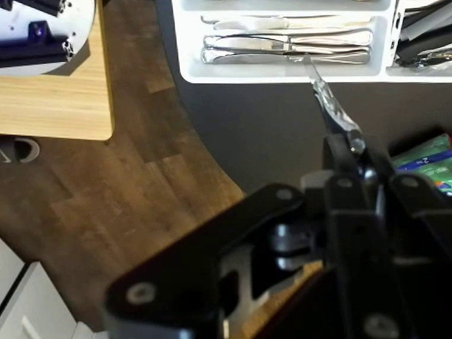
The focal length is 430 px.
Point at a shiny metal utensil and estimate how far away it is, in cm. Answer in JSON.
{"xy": [213, 56], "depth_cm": 61.4}
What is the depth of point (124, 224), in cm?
185.0
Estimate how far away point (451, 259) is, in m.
0.089
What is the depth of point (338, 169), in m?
0.144
